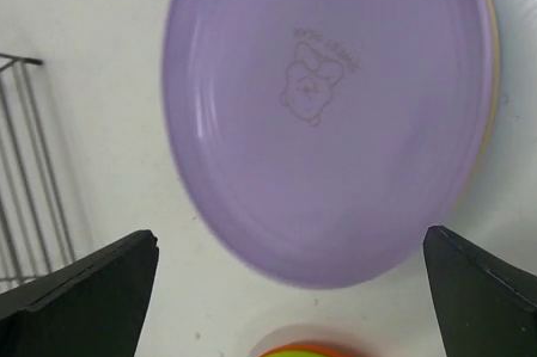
Q: How far ahead, along the approach direction, is the lavender plate at (328, 78) from the gripper fingers in millimetres? Use a full sentence. Write 'None' for anything that's not in the picture.
A: For the fingertips to be even with the lavender plate at (328, 78), the arm must advance 124 mm.
